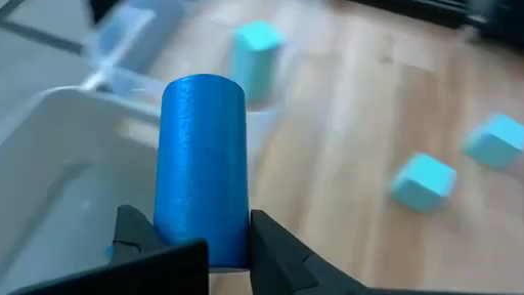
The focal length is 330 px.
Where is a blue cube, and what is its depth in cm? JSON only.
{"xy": [423, 182], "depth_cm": 24.3}
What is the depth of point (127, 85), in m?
0.223
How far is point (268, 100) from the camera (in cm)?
31.4
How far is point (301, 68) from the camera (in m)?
0.339
